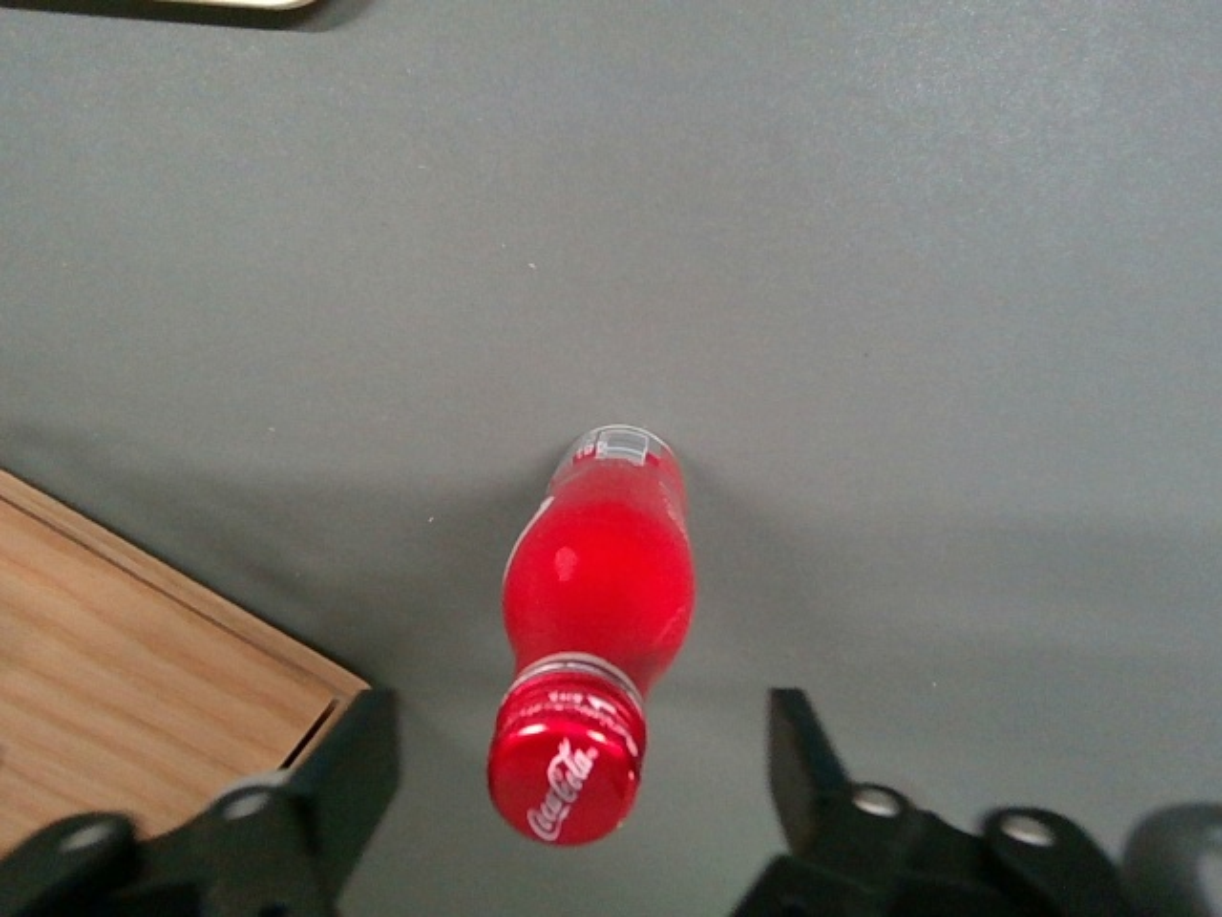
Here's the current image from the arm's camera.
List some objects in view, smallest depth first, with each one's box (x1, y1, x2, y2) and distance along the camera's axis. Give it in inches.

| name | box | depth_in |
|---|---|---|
| red coca-cola bottle | [487, 426, 695, 844] | 6.8 |
| wooden box | [0, 472, 365, 856] | 9.7 |

